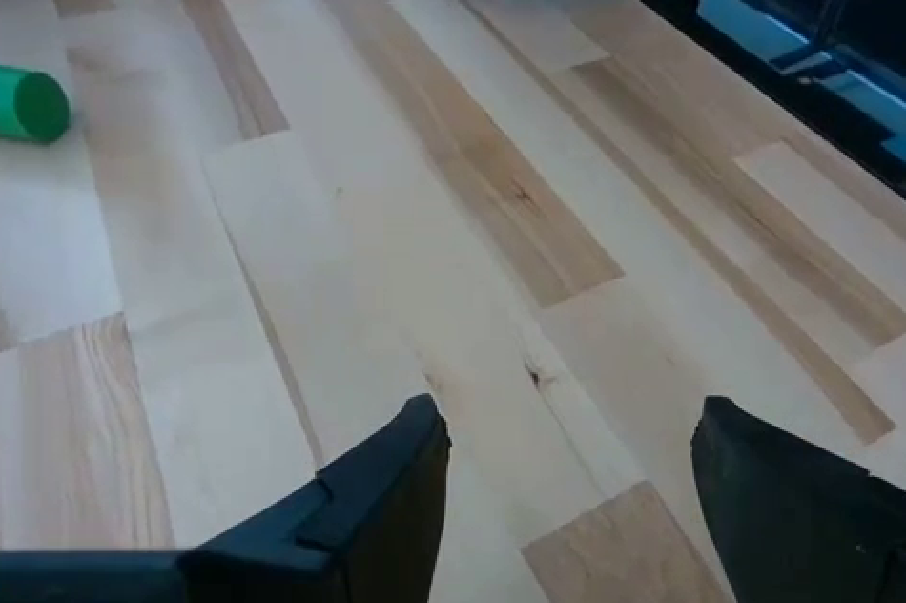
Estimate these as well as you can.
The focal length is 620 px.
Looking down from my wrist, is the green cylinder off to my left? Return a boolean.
True

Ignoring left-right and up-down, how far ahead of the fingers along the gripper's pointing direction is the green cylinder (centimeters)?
18.2 cm.

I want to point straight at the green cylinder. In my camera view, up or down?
Up.

